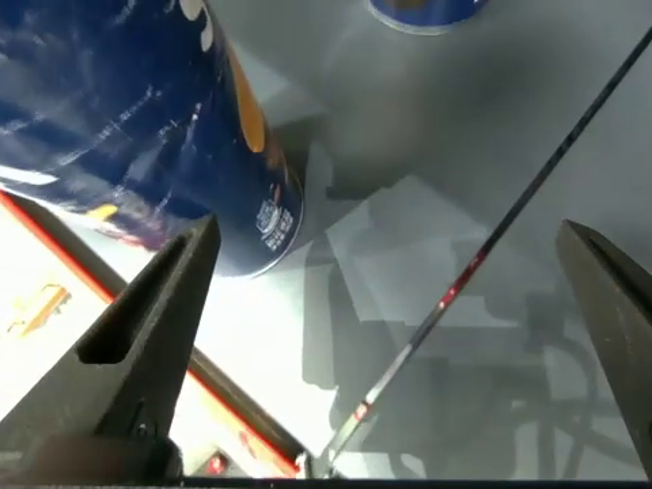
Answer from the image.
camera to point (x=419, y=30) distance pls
236 millimeters.
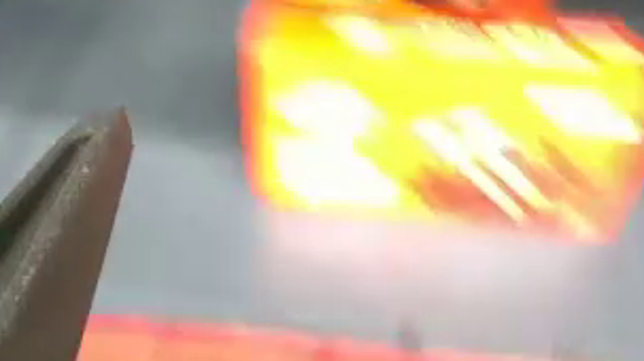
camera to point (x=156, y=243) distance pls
349 millimeters.
